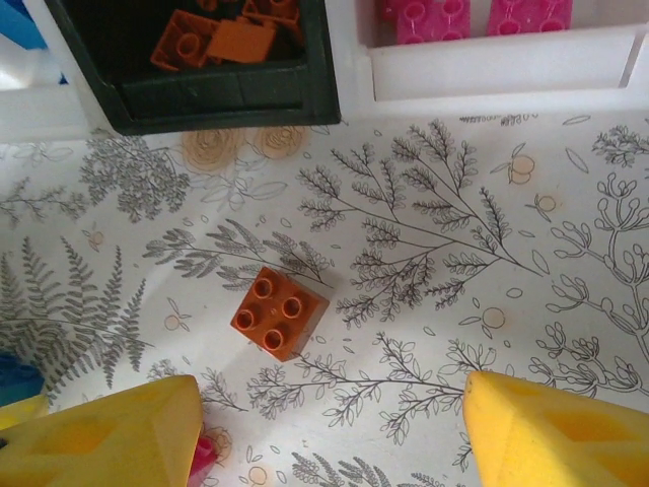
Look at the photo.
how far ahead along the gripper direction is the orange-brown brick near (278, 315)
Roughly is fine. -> 8 centimetres.
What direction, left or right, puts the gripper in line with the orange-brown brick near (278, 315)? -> Left.
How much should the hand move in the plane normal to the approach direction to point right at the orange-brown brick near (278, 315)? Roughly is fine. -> Left: 2 centimetres; down: 3 centimetres.
